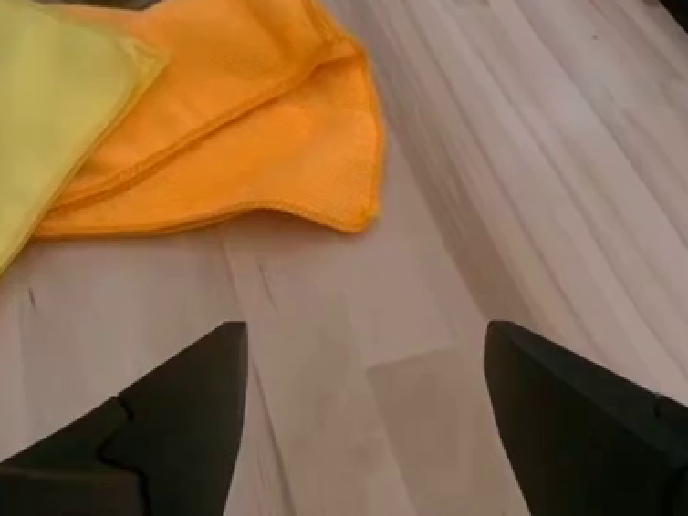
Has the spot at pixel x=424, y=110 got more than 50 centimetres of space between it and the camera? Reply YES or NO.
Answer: NO.
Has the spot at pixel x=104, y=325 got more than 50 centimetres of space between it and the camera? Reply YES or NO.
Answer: NO.
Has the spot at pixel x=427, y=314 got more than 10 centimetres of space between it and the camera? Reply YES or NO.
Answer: YES.
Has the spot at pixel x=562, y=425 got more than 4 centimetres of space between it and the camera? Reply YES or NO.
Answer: YES.
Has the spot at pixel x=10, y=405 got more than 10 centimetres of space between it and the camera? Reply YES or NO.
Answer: YES.
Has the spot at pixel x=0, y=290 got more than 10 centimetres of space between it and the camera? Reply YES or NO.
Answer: YES.
